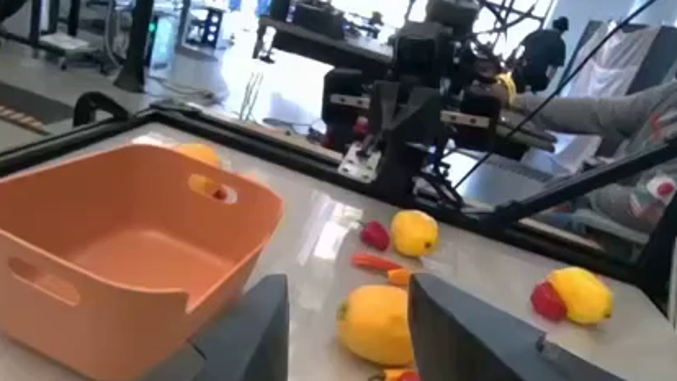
> What distance separates the spot at <491, 98> from the camera?
Close to 55.0cm.
> the spot at <452, 345> further from lens than the spot at <125, 342>
no
> how far away is the spot at <645, 43> from the camera in this shot
Depth: 344.8cm.
> Verify: the spot at <640, 154> has smaller depth from the camera than the spot at <46, 231>.
no
> depth from camera for the spot at <288, 141>
I'd estimate 84.2cm.
